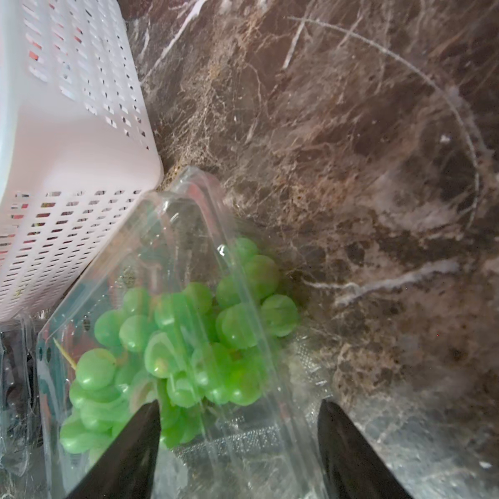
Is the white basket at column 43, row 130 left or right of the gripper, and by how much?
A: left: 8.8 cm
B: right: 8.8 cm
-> A
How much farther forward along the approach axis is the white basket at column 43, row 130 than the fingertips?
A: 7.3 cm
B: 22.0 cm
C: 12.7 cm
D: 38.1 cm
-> A
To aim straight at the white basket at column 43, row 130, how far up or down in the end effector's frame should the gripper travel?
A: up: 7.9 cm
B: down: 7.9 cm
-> A
